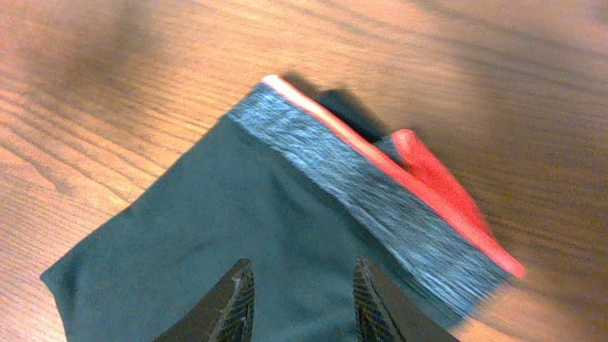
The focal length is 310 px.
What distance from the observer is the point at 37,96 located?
0.914 feet

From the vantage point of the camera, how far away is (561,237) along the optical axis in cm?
19.6

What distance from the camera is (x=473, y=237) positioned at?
0.184 metres

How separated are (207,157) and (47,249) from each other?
15.1cm

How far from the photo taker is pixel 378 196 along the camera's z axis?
20.0cm

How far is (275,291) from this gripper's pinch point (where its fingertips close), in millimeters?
123

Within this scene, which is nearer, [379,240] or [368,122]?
[379,240]

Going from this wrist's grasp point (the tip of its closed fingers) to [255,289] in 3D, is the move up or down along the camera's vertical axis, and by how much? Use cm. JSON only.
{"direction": "down", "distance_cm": 4.7}

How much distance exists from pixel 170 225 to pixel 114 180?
65 millimetres

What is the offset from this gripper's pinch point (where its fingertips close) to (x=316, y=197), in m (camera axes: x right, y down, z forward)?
(0.011, -0.016, 0.118)

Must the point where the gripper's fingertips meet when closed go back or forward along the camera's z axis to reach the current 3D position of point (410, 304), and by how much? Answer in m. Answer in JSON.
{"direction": "back", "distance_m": 0.031}

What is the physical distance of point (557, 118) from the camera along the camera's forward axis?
0.210 metres

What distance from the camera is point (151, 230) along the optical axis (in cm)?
23.7

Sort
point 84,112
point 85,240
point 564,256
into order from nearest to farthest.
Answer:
point 564,256 < point 85,240 < point 84,112

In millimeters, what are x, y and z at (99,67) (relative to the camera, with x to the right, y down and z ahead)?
(-182, -92, 275)

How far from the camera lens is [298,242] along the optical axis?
21.1cm

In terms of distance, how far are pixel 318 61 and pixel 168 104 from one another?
0.129 metres

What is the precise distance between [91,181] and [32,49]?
0.153 metres

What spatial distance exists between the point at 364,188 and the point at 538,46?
0.167 meters

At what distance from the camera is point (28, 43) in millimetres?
292

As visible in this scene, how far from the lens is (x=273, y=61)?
251 millimetres

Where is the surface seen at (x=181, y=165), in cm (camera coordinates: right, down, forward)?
(-9.5, -0.3, 24.4)

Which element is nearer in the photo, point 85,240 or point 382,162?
point 382,162

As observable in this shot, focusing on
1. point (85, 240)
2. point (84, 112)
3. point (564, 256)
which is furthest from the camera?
point (84, 112)

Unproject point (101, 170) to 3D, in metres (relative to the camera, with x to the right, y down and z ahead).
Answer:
(-0.166, 0.001, 0.254)

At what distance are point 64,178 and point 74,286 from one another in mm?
89

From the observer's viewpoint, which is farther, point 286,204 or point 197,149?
point 197,149
